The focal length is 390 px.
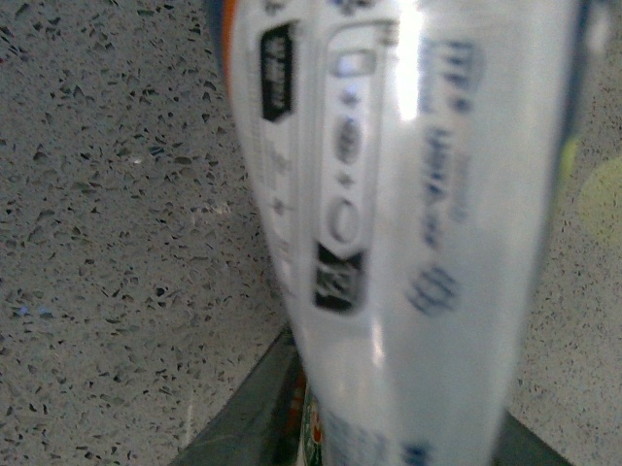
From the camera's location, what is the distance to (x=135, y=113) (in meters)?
0.109

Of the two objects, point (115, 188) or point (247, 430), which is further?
point (115, 188)

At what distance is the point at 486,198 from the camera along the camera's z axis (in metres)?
0.051

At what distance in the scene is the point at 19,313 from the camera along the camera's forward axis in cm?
10.2

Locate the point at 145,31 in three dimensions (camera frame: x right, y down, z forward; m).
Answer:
(-0.047, -0.058, 0.108)

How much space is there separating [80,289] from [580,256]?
22.0 centimetres

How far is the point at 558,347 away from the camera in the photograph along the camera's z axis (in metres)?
0.194

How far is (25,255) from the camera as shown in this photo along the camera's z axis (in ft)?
0.333

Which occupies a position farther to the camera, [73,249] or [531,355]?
[531,355]

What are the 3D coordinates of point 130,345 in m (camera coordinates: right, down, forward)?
(-0.053, 0.032, 0.114)

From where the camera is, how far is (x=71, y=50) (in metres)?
0.102

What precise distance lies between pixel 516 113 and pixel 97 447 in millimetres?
134

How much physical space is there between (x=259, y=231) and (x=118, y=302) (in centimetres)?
4.7

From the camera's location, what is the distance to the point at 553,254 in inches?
7.35

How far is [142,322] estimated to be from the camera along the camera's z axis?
0.114 metres

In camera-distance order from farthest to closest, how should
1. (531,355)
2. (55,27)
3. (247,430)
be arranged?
(531,355)
(55,27)
(247,430)

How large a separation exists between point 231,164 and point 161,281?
41 mm

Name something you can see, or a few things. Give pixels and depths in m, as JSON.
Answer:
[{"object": "can", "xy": [389, 223], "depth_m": 0.051}]
